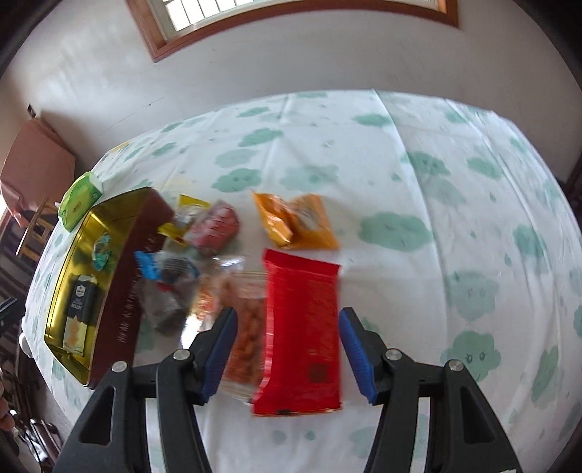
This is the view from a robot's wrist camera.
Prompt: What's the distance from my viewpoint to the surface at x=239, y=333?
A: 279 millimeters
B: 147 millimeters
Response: B

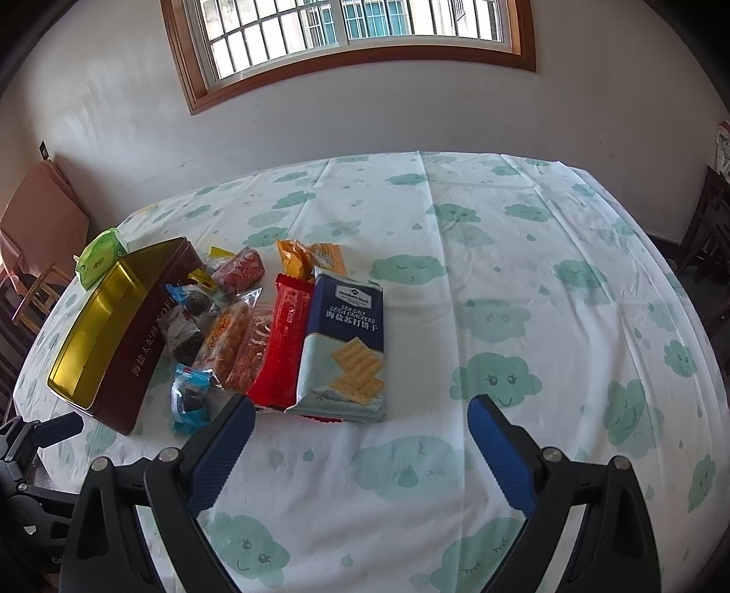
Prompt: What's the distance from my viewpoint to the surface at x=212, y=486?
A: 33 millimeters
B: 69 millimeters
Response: B

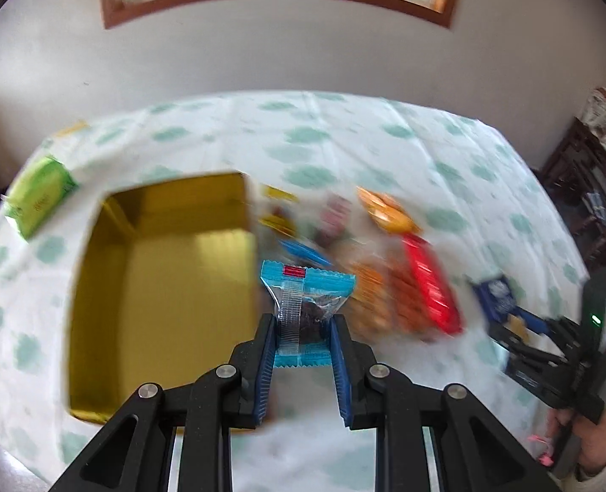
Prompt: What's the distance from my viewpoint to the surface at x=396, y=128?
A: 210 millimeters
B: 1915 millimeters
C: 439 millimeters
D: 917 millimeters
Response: C

